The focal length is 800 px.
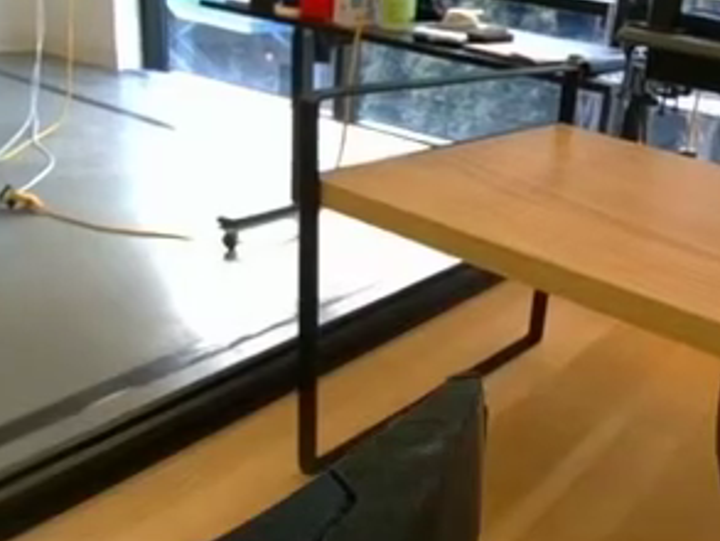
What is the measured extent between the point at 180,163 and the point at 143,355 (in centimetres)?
169.3

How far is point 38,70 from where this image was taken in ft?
16.538

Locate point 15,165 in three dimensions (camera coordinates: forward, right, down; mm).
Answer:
(3616, -1366, -427)

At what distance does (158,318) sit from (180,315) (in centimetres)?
6.0

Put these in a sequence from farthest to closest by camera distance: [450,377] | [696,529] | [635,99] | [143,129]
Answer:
1. [143,129]
2. [635,99]
3. [450,377]
4. [696,529]

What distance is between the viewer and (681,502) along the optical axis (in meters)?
0.371

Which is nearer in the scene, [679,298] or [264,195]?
[679,298]

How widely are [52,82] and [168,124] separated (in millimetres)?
927

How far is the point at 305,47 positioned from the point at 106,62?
7.835 feet

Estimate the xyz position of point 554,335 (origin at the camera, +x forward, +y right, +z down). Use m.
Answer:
(0.537, 0.134, 0.045)

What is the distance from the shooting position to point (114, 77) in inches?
202.93

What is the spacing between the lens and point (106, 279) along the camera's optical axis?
267.9 centimetres

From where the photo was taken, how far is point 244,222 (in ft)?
10.337

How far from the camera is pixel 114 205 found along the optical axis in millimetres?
3258

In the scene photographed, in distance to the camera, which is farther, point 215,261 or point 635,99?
point 215,261

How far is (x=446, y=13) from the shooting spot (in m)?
2.770

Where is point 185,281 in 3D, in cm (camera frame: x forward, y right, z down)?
(268.3, -52.8, 3.5)

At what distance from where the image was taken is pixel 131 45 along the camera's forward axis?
16.504 ft

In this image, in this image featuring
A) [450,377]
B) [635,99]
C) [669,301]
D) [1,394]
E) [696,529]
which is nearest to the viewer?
[669,301]

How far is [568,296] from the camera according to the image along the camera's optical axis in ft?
0.678

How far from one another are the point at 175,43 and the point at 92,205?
2.124 m

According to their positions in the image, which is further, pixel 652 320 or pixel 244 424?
pixel 244 424

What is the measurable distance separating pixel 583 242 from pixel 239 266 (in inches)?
104.28
